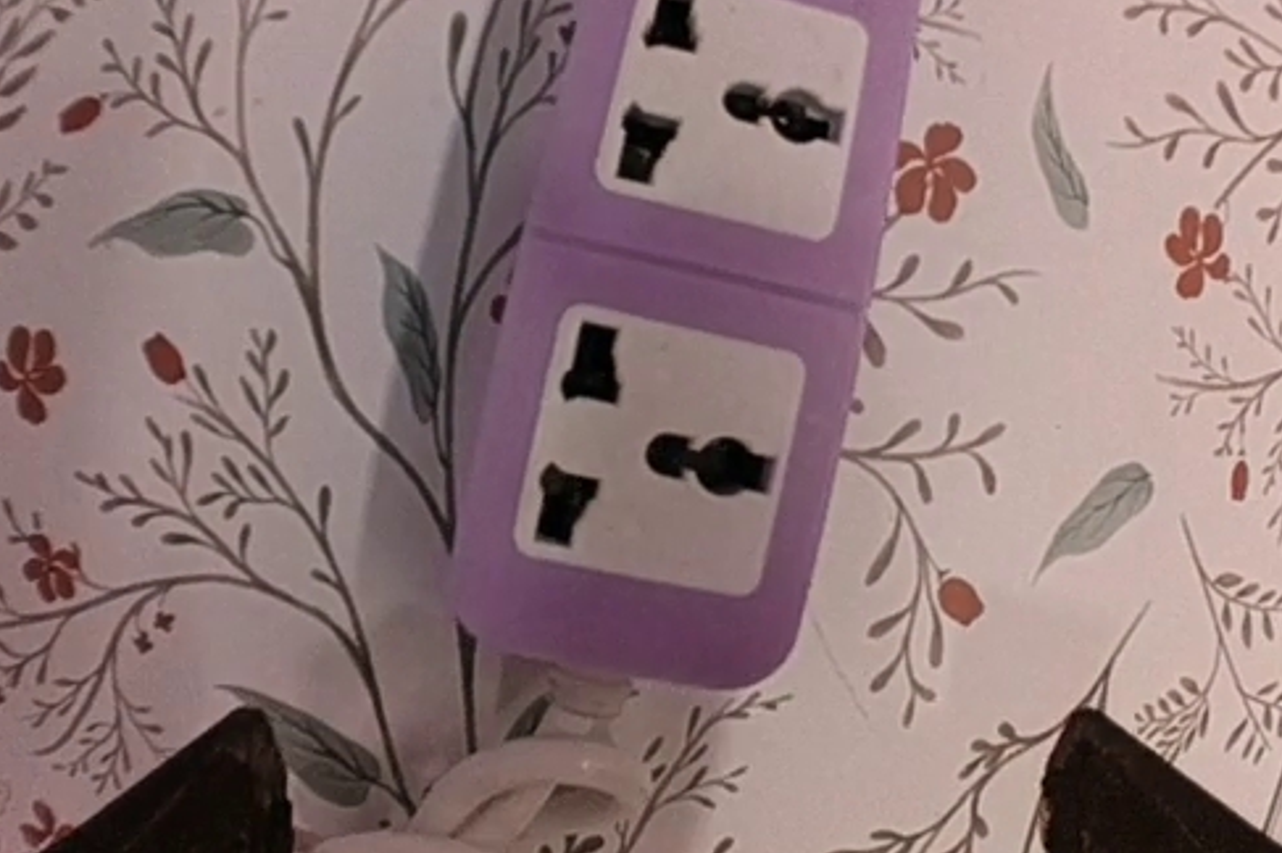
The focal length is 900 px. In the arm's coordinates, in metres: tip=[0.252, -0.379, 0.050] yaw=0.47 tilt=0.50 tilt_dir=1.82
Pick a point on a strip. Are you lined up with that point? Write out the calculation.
Strip: at (672, 222)
Spot straight below the gripper: (645, 708)
Error right in the picture ≈ 0.004 m
Error up in the picture ≈ 0.067 m
Picture right, in the arm's axes = (cos(yaw), sin(yaw)) = (cos(0.47), sin(0.47)) = (0.892, 0.453)
Picture up, in the arm's axes = (-sin(yaw), cos(yaw)) = (-0.453, 0.892)
Move = error right · picture right + error up · picture up = 0.004 · (0.892, 0.453) + 0.067 · (-0.453, 0.892) = (-0.027, 0.062) m
Target = tip + move = (0.252, -0.379) + (-0.027, 0.062) = (0.225, -0.317) m
Length of the move = √((-0.027)² + 0.062²) = 0.068 m
Lined up (within 0.02 m)? 0.068 ≥ 0.02, so no
